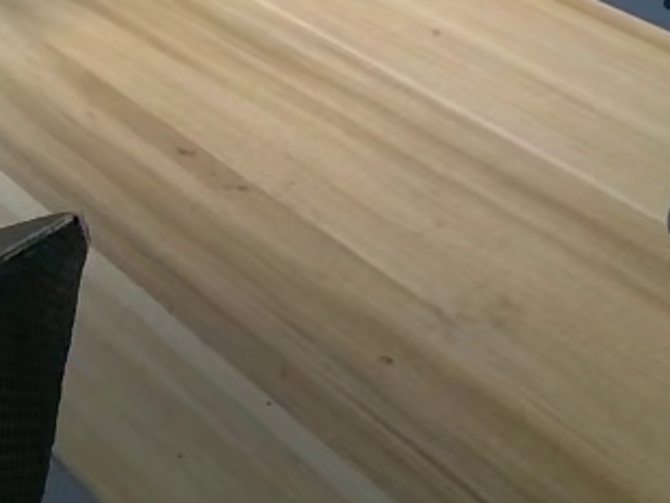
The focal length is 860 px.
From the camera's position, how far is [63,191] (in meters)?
0.303

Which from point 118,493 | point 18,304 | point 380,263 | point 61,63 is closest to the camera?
point 18,304

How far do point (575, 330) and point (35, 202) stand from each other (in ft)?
0.623

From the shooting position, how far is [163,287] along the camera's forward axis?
27.8 cm

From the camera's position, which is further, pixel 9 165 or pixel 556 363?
pixel 9 165

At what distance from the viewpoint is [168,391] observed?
0.837 ft

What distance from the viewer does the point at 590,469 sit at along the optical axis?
0.792ft

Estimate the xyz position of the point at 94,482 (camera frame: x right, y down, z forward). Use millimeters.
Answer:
(-68, 65, 239)

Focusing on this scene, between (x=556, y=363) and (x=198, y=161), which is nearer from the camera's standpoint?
(x=556, y=363)

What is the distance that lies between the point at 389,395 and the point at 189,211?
0.098m

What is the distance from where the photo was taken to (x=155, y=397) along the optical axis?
0.254m

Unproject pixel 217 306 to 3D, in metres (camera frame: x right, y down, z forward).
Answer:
(-0.038, 0.018, 0.273)

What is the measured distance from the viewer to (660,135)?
321 millimetres

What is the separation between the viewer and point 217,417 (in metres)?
0.251

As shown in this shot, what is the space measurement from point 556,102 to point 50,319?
0.907 feet

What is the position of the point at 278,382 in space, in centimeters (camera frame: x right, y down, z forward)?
(-1.8, 3.9, 25.8)

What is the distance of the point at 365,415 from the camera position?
0.252 m

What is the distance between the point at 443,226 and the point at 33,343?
0.221 m

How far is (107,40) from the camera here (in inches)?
14.02

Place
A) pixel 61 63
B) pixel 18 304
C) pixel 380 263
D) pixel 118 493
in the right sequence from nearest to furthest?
pixel 18 304 → pixel 118 493 → pixel 380 263 → pixel 61 63

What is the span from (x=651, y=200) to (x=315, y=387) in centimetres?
13.9

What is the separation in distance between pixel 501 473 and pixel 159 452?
0.096 m

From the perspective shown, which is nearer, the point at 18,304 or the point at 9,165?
the point at 18,304
